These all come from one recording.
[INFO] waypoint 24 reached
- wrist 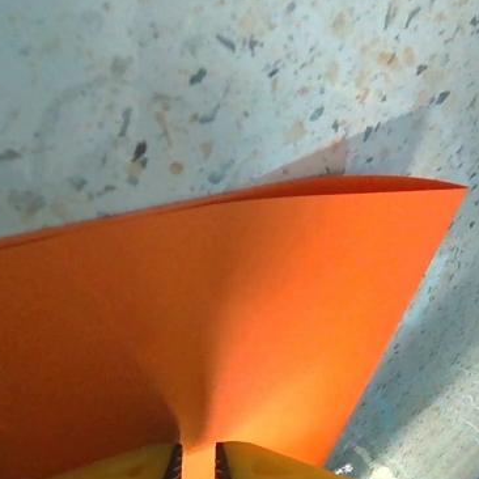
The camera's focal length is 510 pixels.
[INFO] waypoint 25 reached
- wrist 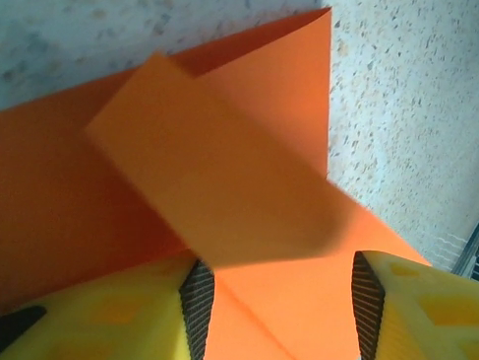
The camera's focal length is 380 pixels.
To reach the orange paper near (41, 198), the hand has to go left.
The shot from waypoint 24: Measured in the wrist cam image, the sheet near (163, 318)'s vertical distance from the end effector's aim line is 0.036 m up.
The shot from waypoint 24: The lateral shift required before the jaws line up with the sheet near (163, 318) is 0.005 m to the left.
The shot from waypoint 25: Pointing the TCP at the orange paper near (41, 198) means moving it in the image up.
